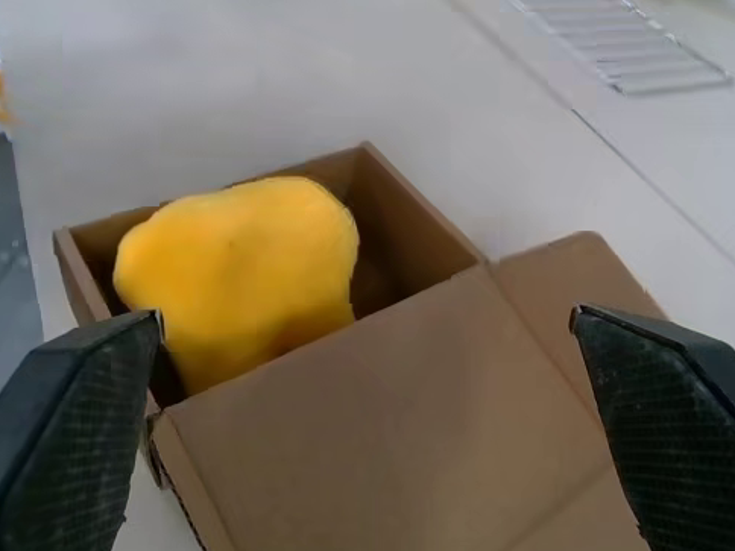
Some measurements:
Question: What's the z-distance of pixel 599,390 from the camera (cm)? Tell me briefly.
Answer: Roughly 9.8 cm from the viewpoint.

Question: How far into the scene is pixel 43,289, counting from the camera (cm)? Tell me briefly.
Answer: 26.4 cm.

Question: Kindly provide the distance between pixel 350,497 and pixel 43,289. Give it in cm. Answer in a sentence.
Answer: They're about 18.1 cm apart.

Question: distance from camera to pixel 290,330 (cm)? Tell me briefly.
Answer: Around 22.1 cm.

Question: What's the depth to pixel 719,99 (cm)? Tell me briefly.
Answer: 53.4 cm from the camera.

Question: Tell me the distance between the camera and pixel 331,298. Give it in cm. Tell me briefly.
Answer: 22.8 cm from the camera.

Question: What's the depth to pixel 178,246 (cm)? Answer in a sentence.
Answer: The depth is 20.5 cm.

Question: Estimate depth: pixel 350,497. Give it in cm. Answer in a sentence.
Answer: I'd say 16.5 cm.

